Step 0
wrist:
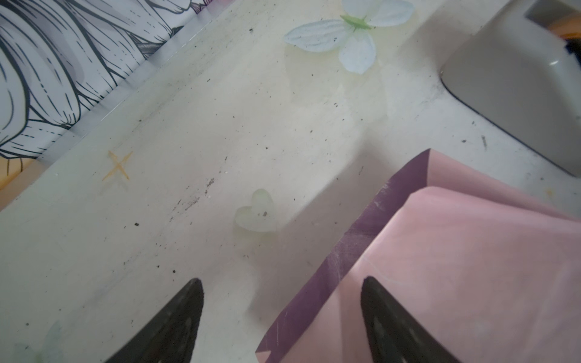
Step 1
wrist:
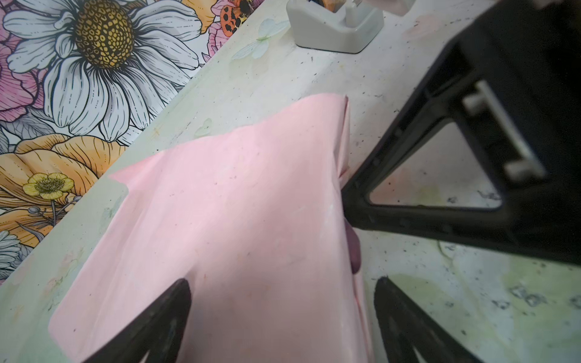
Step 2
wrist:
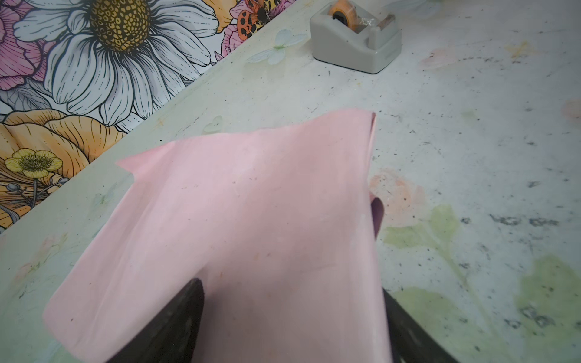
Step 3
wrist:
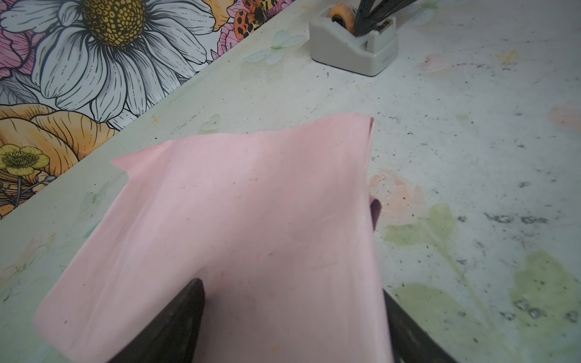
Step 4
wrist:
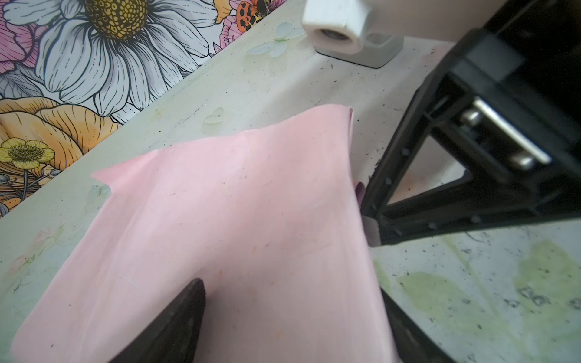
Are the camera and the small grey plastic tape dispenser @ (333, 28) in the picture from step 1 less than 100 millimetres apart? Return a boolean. False
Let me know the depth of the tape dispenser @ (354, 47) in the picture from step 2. Close to 249 millimetres.
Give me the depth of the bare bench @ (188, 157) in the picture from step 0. Maybe 182 millimetres.
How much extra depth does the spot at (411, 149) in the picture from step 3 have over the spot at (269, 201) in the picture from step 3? The spot at (411, 149) in the picture from step 3 is 80 millimetres farther back.
